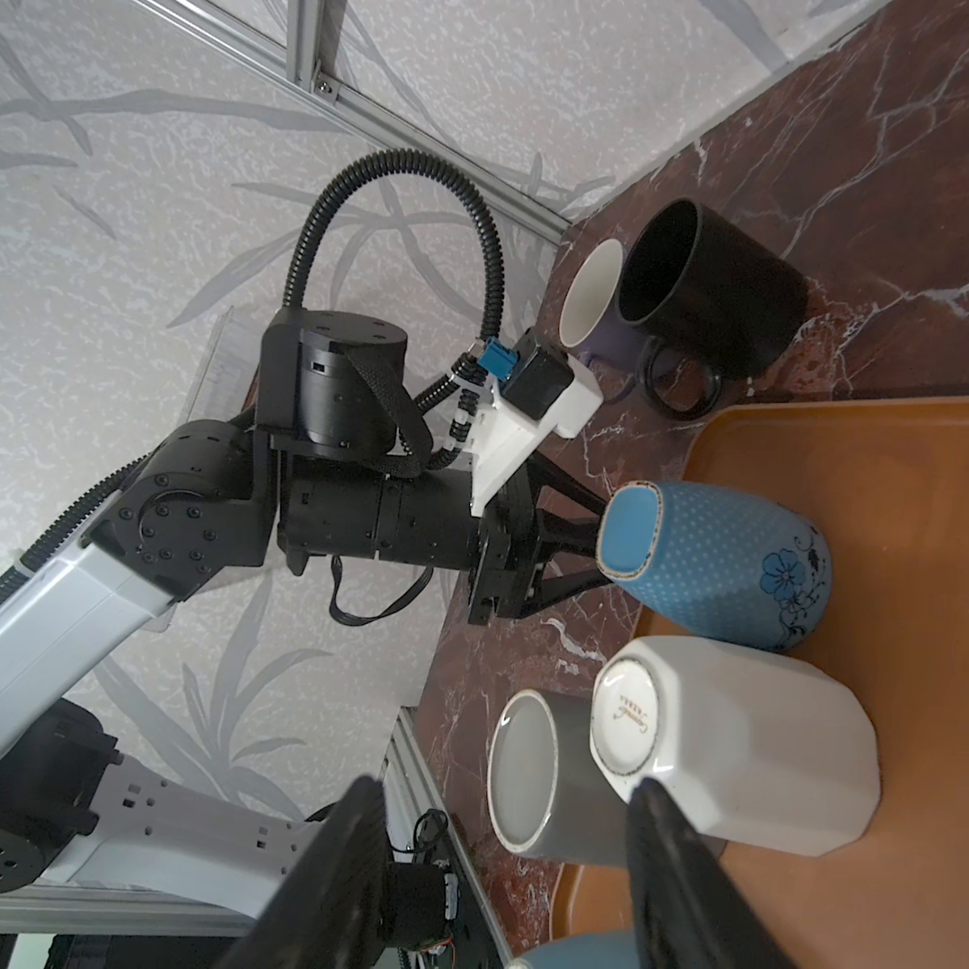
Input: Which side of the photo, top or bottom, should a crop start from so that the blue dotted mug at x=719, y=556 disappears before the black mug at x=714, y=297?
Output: bottom
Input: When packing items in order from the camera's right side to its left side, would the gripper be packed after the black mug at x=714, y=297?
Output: yes
